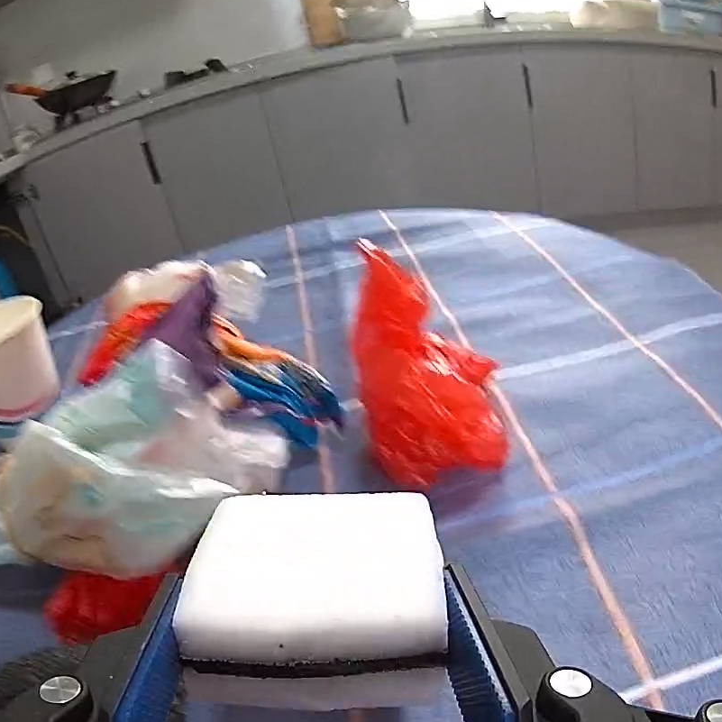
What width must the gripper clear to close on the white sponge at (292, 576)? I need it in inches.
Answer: It measures about 2.2 inches.
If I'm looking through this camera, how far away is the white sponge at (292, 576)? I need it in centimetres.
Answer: 11.6 centimetres or so.
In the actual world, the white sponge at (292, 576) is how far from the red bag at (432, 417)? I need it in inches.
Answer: I get 4.4 inches.
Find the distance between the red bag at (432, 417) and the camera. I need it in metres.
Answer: About 0.207 metres from the camera.
